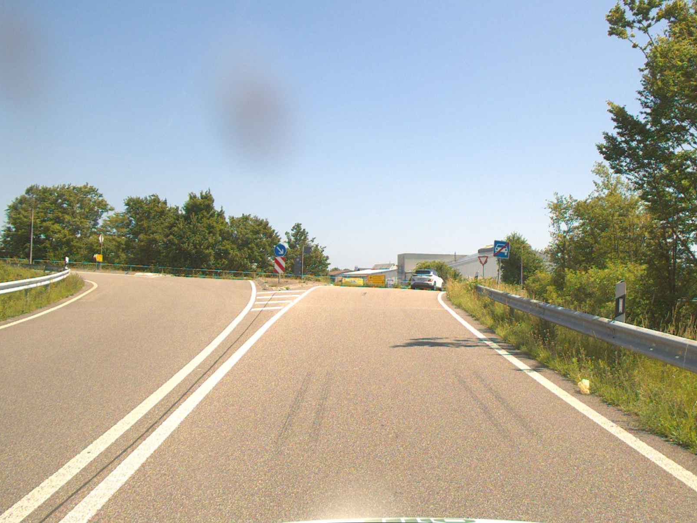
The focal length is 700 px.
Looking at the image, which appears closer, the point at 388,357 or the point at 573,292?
the point at 388,357

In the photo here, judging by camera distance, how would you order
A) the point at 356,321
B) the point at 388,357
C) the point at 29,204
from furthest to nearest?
the point at 29,204, the point at 356,321, the point at 388,357

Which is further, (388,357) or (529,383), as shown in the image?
(388,357)

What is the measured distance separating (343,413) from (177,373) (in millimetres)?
3269

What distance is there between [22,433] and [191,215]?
69720 mm

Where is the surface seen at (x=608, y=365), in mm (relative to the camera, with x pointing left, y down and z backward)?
(-3231, 1225, -8610)

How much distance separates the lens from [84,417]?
6.86 metres

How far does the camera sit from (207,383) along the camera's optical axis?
8532 millimetres

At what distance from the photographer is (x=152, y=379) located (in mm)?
8867

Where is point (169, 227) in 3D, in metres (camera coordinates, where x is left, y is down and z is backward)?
(18.69, -3.41, -74.43)

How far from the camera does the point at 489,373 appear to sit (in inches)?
368

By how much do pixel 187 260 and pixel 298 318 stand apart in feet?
189

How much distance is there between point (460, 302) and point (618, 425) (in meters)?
16.9

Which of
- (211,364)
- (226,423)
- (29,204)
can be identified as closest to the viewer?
(226,423)

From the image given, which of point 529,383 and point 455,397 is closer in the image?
point 455,397

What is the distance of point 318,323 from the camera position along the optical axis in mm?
16104

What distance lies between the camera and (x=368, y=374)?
9.37 m

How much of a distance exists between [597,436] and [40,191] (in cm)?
7699

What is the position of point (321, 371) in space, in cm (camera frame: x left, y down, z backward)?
(35, 141, -949)

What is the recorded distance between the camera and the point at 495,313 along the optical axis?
58.1 feet

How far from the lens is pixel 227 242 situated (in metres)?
74.5

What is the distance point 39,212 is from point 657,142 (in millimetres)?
65846

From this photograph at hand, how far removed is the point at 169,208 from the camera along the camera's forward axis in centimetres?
7531
